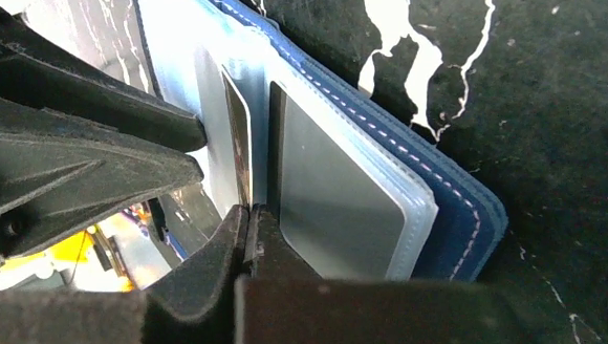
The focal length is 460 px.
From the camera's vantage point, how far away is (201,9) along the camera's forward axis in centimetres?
13.5

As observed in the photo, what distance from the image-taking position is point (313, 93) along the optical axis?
107 mm

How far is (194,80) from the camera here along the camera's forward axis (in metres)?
0.16

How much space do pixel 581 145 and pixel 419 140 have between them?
30 millimetres

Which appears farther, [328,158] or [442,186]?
[328,158]

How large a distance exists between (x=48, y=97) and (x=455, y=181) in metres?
0.14

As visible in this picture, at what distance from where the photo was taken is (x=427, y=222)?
0.306 ft

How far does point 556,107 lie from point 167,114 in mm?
134

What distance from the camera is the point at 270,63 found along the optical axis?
119 mm

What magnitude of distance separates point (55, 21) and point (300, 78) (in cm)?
36.1

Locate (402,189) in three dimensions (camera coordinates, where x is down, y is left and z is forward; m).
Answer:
(0.003, -0.020, 0.094)

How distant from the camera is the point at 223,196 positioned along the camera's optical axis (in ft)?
0.59

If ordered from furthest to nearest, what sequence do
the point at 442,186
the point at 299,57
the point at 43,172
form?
the point at 43,172 → the point at 299,57 → the point at 442,186

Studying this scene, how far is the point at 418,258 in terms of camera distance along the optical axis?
10.2 centimetres

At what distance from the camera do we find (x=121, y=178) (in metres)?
0.16

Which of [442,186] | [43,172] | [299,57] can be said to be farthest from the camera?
[43,172]

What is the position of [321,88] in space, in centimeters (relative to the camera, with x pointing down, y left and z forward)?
(-2.0, -0.4, 10.7)

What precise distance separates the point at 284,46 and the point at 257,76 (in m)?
0.01

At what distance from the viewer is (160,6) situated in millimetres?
159

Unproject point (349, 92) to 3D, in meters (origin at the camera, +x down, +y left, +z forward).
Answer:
(-0.018, -0.010, 0.104)

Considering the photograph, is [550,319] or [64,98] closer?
[550,319]

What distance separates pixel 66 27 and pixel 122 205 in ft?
0.84

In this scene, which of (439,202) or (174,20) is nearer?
(439,202)
